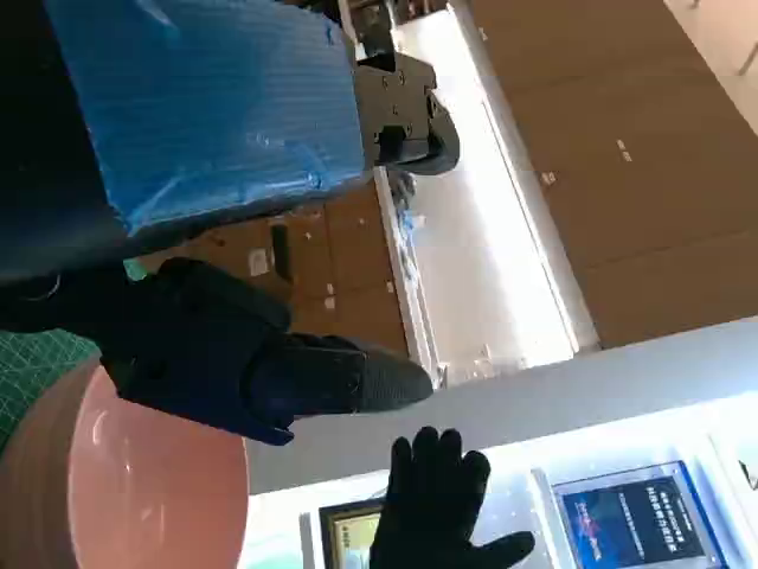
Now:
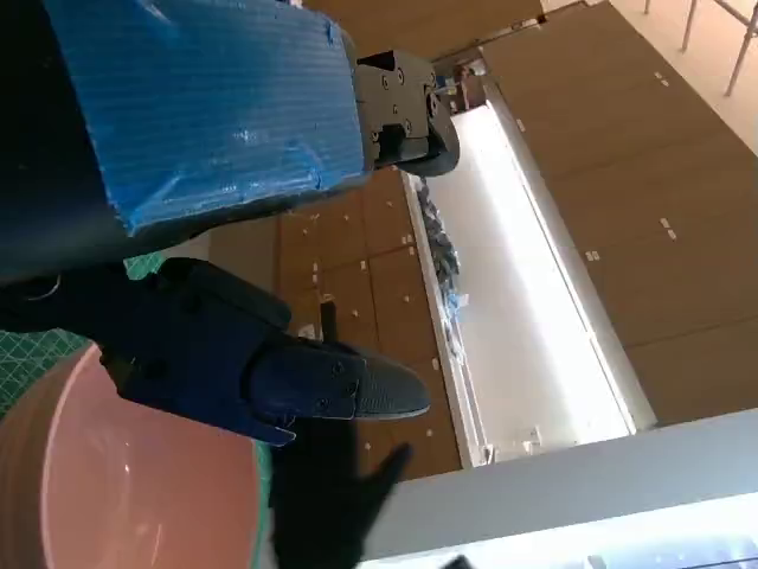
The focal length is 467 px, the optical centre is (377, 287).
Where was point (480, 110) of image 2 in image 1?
[440, 15]
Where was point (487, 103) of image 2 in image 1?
[448, 7]
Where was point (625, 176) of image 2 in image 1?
[587, 93]
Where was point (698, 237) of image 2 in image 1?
[651, 160]
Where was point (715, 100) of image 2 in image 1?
[683, 14]
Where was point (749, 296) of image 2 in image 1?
[692, 220]
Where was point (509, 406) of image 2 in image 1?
[462, 326]
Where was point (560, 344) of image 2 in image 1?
[513, 266]
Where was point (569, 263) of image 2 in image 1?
[525, 185]
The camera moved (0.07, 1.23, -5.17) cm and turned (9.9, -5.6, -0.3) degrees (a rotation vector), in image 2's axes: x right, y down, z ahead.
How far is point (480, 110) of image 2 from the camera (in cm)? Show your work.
In image 1: (440, 15)
Lens distortion: small
Corrected for the turn = (440, 15) rotated by (-9.9, 5.6, 0.3) degrees = (482, 111)
Disparity in x = 482 - 480 = 2 px, too small to triangulate
Estimated depth ≈ 305.6 cm
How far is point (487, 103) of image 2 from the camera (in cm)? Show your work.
In image 1: (448, 7)
Lens distortion: small
Corrected for the turn = (448, 7) rotated by (-9.9, 5.6, 0.3) degrees = (489, 104)
Disparity in x = 489 - 487 = 2 px, too small to triangulate
Estimated depth ≈ 302.7 cm
